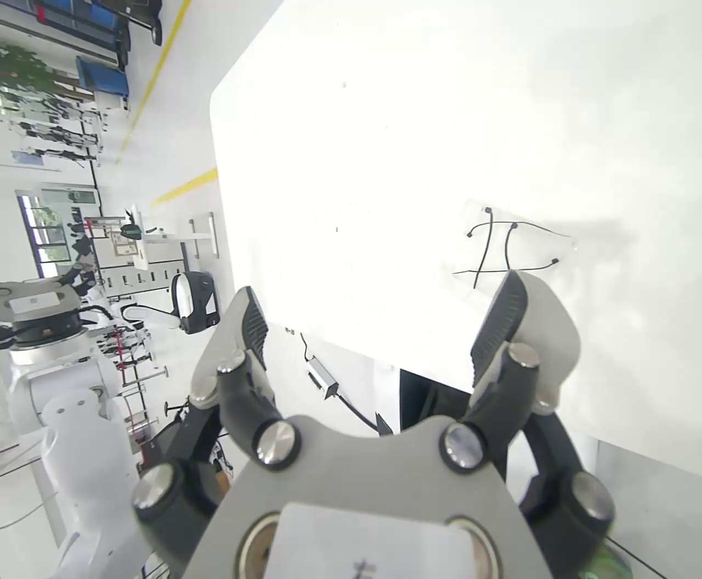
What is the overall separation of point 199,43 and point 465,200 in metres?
3.102

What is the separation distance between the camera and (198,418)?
0.075m

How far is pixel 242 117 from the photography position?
54.9cm

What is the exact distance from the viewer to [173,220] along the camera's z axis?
11.111ft

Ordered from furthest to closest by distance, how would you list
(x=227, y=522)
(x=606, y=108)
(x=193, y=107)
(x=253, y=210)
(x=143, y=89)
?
(x=143, y=89), (x=193, y=107), (x=253, y=210), (x=606, y=108), (x=227, y=522)

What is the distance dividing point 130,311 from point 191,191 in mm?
1423

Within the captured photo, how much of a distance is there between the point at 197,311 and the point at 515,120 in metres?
3.229

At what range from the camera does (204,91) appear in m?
2.206

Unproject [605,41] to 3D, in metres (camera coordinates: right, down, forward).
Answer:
(0.176, -0.173, 0.183)

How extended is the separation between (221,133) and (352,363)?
51.86 inches

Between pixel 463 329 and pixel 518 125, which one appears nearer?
pixel 518 125

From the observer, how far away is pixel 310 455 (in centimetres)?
5.6

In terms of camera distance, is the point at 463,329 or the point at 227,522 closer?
the point at 227,522

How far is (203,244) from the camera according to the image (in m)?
2.882

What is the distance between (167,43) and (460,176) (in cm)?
394.4

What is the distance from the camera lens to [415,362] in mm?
347

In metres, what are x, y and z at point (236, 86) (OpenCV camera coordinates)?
(-0.300, -0.408, 0.541)

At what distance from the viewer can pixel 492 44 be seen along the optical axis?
229 mm

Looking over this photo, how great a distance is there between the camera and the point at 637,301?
0.196 meters

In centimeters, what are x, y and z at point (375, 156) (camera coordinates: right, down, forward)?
(0.4, -15.8, 33.5)

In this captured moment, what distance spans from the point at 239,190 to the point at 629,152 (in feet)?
2.282

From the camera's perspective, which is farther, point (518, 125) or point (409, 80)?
point (409, 80)

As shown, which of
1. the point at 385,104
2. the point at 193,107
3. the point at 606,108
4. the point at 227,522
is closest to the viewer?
the point at 227,522
